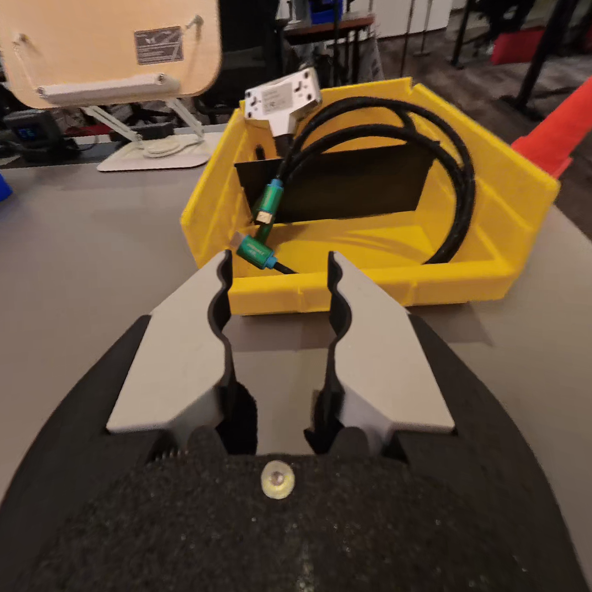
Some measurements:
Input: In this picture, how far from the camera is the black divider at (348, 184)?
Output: about 29.6cm
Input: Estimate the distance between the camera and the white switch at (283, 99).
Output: about 32.1cm
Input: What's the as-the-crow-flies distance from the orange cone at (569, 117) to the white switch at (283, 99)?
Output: about 176.3cm
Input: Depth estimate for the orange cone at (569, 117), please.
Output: about 136.2cm
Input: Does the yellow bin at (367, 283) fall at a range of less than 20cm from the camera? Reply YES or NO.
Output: YES
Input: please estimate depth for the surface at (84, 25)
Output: about 36.9cm
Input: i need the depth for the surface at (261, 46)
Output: about 140.8cm
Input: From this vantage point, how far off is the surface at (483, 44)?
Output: about 361.1cm
